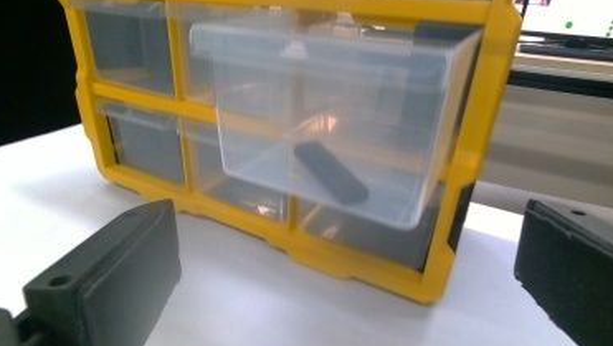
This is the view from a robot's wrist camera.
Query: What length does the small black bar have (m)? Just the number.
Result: 0.043
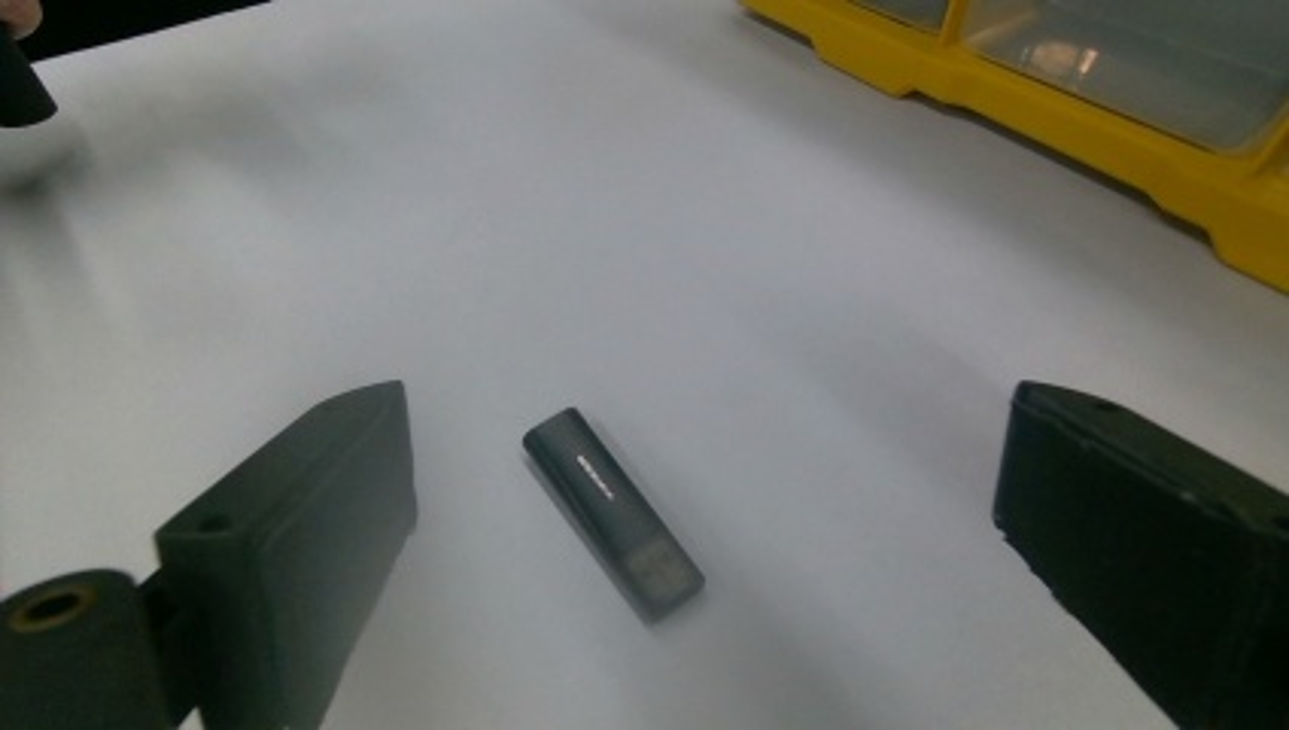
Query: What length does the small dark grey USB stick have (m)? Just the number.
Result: 0.062
